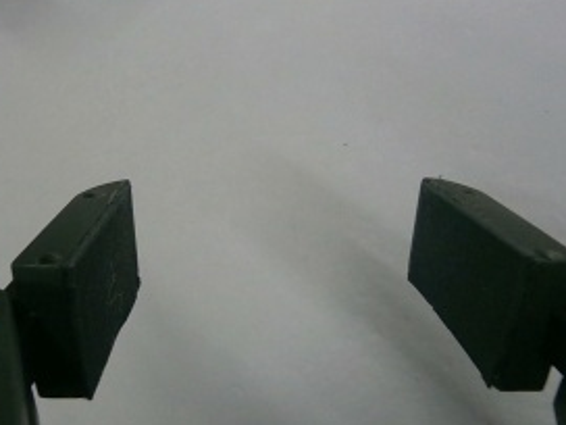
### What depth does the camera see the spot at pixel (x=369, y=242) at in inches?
5.6 inches

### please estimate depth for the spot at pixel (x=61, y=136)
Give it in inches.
7.9 inches

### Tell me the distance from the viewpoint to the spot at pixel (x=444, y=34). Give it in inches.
6.5 inches

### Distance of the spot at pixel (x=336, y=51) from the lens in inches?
7.0 inches

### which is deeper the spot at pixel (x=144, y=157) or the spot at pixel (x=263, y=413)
the spot at pixel (x=144, y=157)

